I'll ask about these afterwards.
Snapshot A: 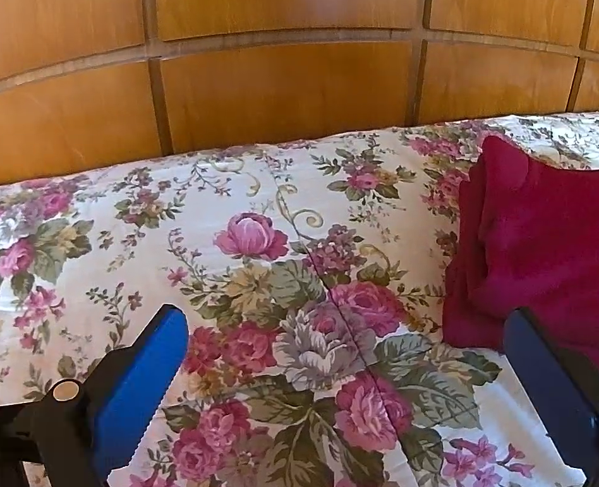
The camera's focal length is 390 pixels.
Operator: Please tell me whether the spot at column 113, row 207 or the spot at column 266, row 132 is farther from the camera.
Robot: The spot at column 266, row 132
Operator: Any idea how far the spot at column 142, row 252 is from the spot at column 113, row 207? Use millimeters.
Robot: 91 millimeters
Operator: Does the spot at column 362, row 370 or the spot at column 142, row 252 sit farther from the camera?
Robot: The spot at column 142, row 252
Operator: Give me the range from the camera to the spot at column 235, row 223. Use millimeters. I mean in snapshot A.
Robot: 360 millimeters
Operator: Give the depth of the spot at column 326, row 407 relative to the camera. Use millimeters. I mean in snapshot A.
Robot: 221 millimeters
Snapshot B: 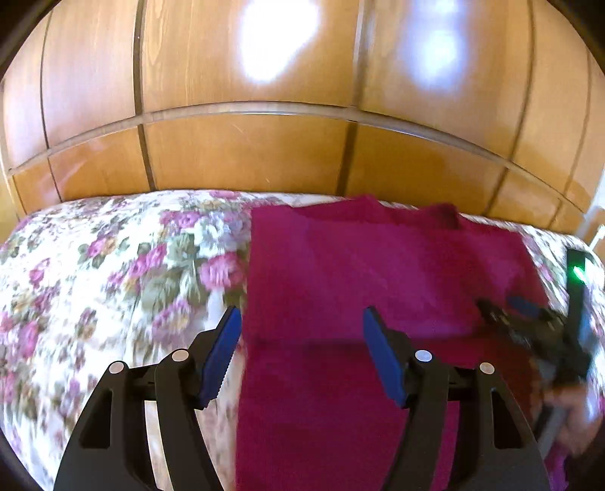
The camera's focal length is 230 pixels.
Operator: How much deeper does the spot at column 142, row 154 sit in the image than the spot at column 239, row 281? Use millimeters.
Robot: 127 millimeters
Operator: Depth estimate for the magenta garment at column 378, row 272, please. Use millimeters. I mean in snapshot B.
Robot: 206 millimeters
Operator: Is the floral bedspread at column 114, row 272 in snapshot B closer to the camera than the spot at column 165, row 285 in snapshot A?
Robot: Yes
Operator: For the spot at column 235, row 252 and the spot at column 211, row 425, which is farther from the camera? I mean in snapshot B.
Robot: The spot at column 235, row 252
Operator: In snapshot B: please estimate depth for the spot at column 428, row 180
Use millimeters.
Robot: 400 millimeters
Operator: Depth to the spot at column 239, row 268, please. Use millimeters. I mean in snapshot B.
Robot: 232 millimeters
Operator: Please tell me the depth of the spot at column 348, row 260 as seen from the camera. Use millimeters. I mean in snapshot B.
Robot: 214 millimeters
